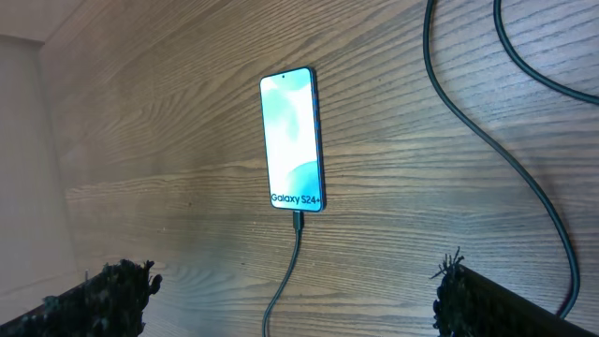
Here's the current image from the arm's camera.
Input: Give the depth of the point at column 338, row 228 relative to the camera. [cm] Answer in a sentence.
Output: The camera is separated from the point at column 338, row 228 by 33.8 centimeters.
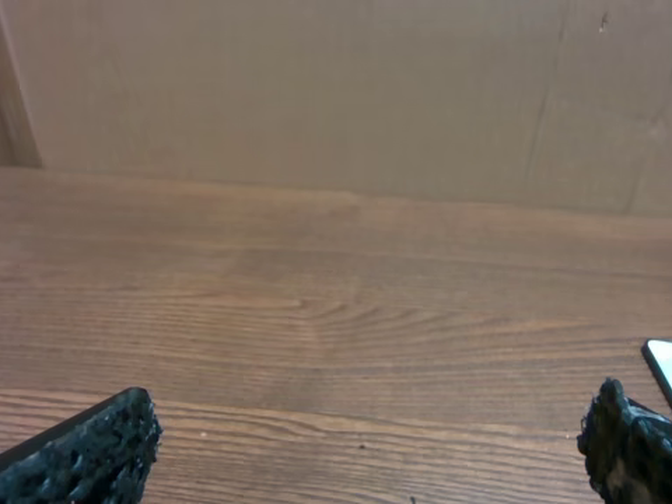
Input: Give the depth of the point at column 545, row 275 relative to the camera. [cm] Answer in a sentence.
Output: The camera is separated from the point at column 545, row 275 by 44.9 centimeters.
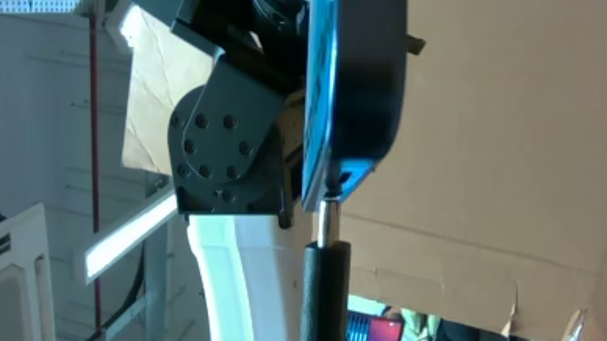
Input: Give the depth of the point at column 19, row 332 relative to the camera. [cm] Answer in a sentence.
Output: The camera is separated from the point at column 19, row 332 by 246.9 centimeters.
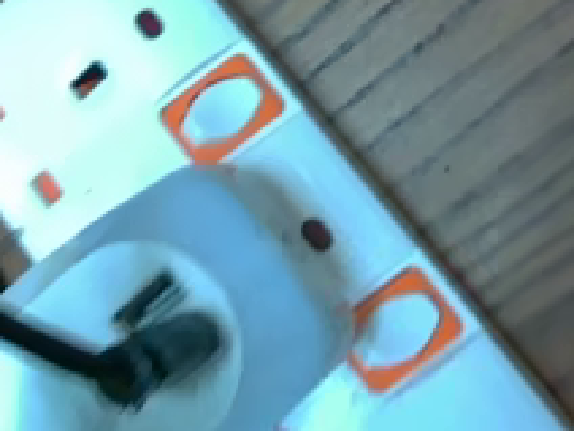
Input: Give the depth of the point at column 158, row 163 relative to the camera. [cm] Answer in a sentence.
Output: The camera is separated from the point at column 158, row 163 by 17.9 centimeters.
